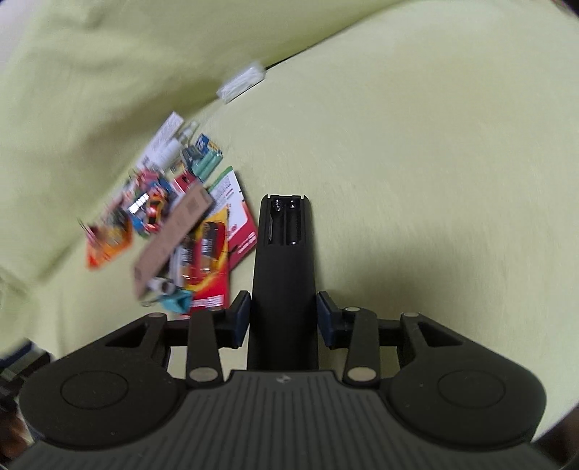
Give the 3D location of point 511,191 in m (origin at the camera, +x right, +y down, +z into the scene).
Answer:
(0.155, -0.027, 0.135)

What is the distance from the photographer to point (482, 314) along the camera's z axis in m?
0.118

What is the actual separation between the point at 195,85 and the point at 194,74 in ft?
0.076

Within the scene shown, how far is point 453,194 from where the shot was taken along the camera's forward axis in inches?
6.25

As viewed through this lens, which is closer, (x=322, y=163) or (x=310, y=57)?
(x=322, y=163)

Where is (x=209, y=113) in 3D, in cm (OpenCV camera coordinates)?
(-12.7, -20.3, 42.7)

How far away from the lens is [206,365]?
2.39 inches

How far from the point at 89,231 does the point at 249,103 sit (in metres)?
0.333

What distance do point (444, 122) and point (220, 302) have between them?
24.2cm

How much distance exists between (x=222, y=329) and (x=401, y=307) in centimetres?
10.7

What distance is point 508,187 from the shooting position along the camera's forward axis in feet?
0.448

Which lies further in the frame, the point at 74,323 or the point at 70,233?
the point at 70,233

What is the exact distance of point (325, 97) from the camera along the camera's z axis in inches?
11.04

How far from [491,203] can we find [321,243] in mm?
126

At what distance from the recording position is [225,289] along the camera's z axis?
0.716ft

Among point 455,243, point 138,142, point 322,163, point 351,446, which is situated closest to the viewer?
point 351,446

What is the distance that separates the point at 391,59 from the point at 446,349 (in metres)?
0.323

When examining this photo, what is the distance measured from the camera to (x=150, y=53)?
1.178 ft

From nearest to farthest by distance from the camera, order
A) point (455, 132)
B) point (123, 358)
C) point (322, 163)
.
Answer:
point (123, 358) → point (455, 132) → point (322, 163)

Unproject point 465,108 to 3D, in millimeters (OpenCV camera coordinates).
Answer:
(160, -108, 180)

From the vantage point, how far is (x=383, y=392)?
0.051 m

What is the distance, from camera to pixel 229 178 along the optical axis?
0.279m

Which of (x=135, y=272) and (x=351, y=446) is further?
(x=135, y=272)
